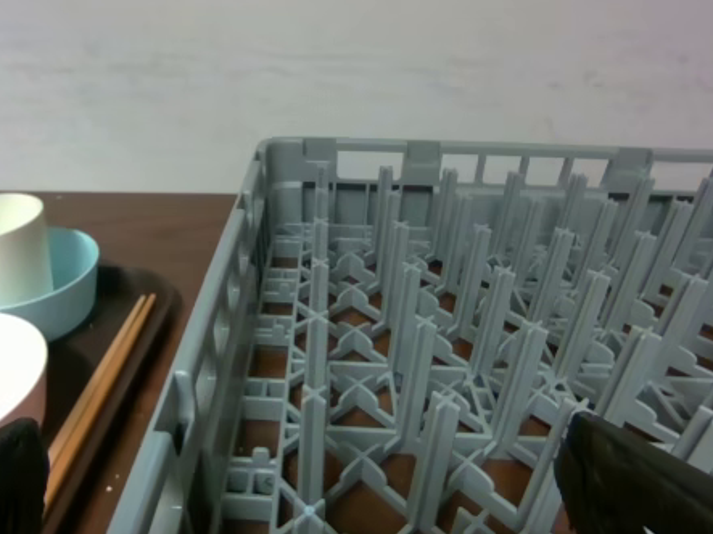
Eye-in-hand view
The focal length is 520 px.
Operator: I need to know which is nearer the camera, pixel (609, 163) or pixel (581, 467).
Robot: Pixel (581, 467) is closer to the camera.
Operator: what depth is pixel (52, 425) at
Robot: Roughly 289 mm.
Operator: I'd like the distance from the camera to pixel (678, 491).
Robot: The camera is 72 mm from pixel (678, 491).
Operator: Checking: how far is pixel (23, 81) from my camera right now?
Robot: I'd say 522 mm.
